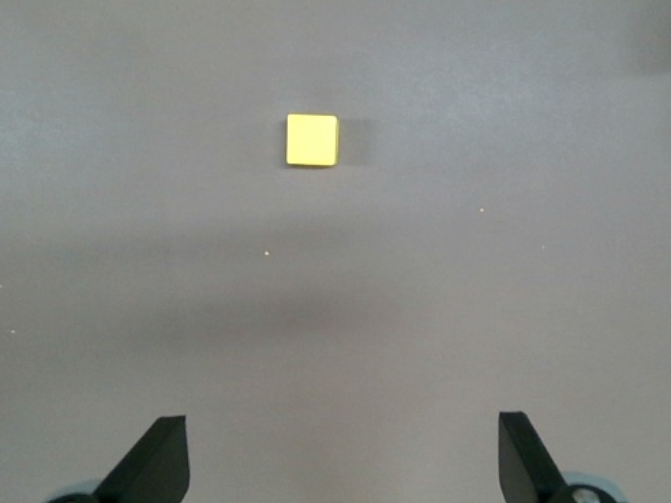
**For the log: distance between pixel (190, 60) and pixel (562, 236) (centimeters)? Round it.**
46

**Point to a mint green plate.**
not in frame

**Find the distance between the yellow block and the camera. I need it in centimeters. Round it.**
53

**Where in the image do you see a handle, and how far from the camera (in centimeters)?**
can't see any handle

